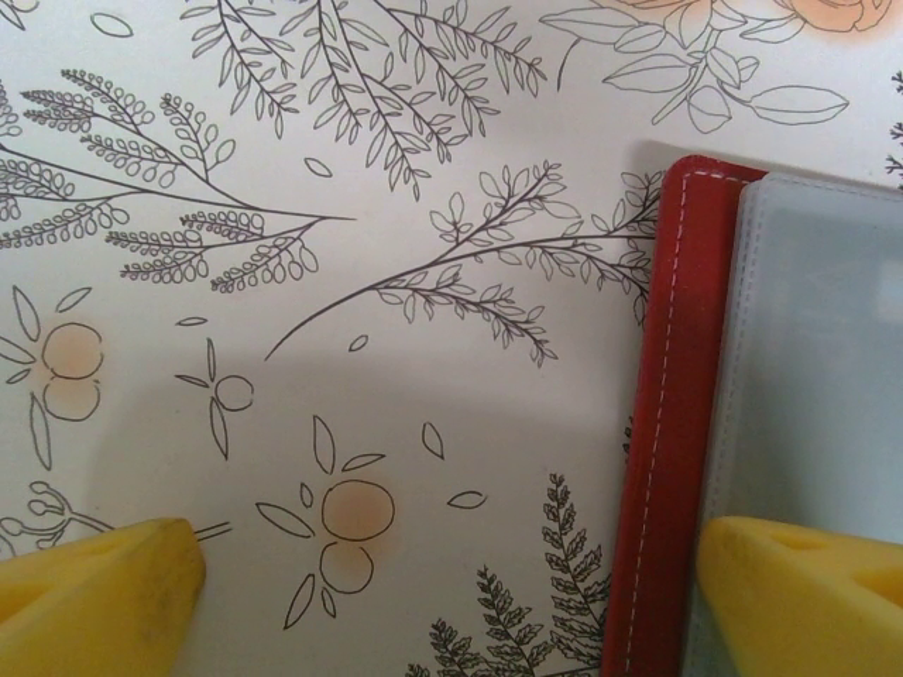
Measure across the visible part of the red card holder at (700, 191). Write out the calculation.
Actual size ≈ 1.3 cm
Opposite edges: (633, 413), (709, 426)
Apparent size = sqrt((709 - 633)^2 + (426 - 413)^2) = 77 px
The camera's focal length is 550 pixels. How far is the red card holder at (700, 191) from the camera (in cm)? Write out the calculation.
Distance = focal length * actual size / apparent size = 550 * 1.3 / 77 = 9.3 cm
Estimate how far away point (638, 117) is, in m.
0.11
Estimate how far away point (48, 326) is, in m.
0.10
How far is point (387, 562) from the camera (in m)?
0.10
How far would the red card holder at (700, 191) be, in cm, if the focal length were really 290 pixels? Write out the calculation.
Distance = focal length * actual size / apparent size = 290 * 1.3 / 77 = 4.9 cm
